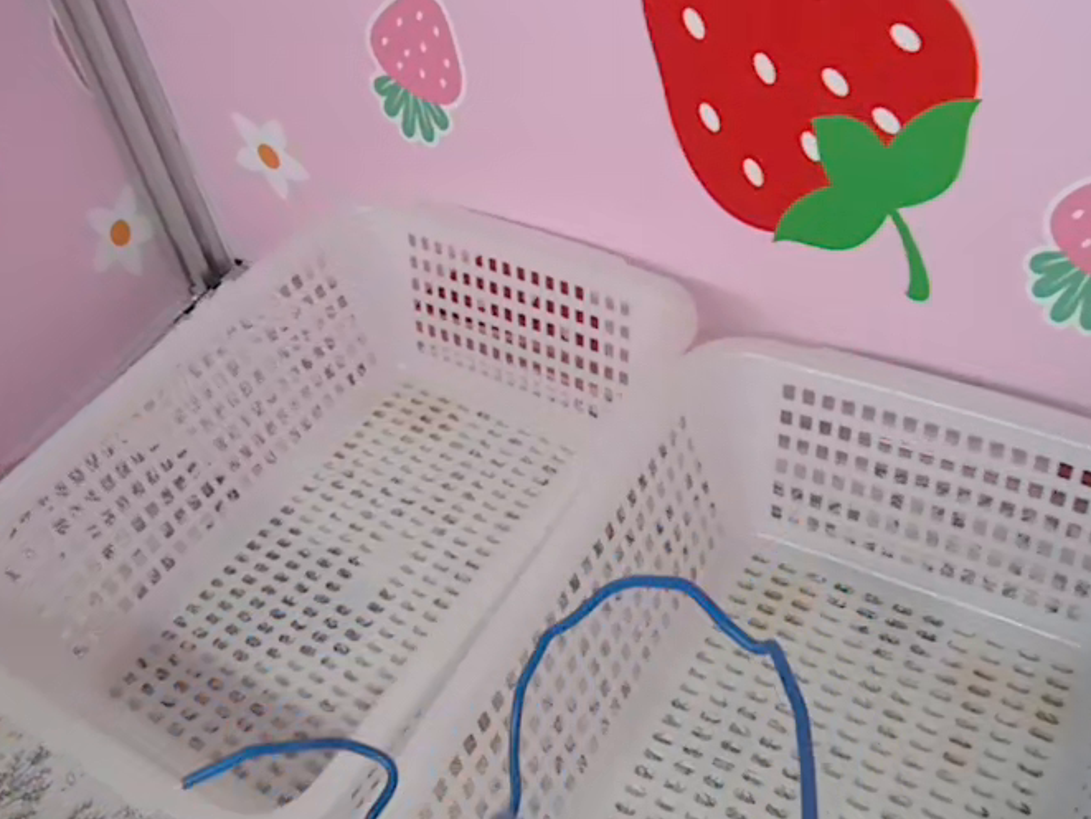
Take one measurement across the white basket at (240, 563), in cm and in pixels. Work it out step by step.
Real size ≈ 35.3 cm
Edge pixels: (79, 762), (470, 215)
Apparent size = √((470 - 79)² + (762 - 215)²) = 672 px
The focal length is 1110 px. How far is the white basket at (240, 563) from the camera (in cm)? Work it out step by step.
Distance = focal length · real size / apparent size = 1110 · 35.3 / 672 = 58.3 cm
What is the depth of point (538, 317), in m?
0.654
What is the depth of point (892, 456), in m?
0.547
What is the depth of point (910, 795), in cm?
50.0
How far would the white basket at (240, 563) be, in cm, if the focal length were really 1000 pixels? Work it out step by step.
Distance = focal length · real size / apparent size = 1000 · 35.3 / 672 = 52.5 cm
